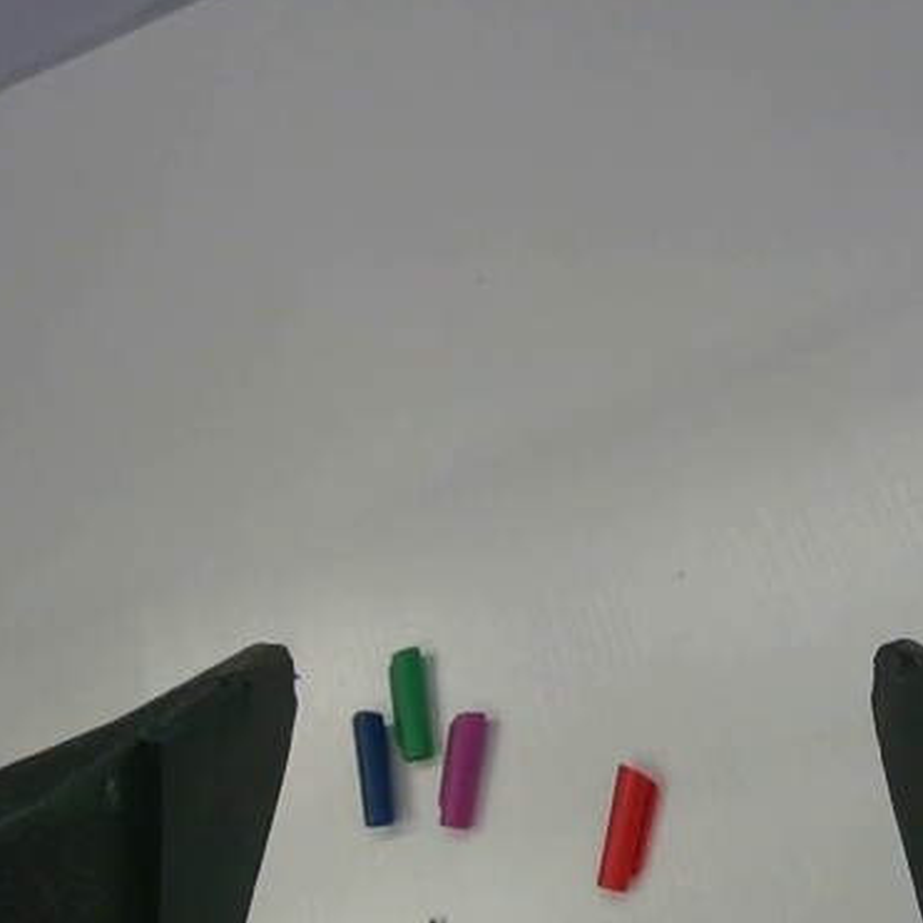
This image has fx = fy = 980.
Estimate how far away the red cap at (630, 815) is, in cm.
32.1
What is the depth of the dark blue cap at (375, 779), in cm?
35.8
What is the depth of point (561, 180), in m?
0.43
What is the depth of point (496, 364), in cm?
41.0
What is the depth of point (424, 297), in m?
0.43
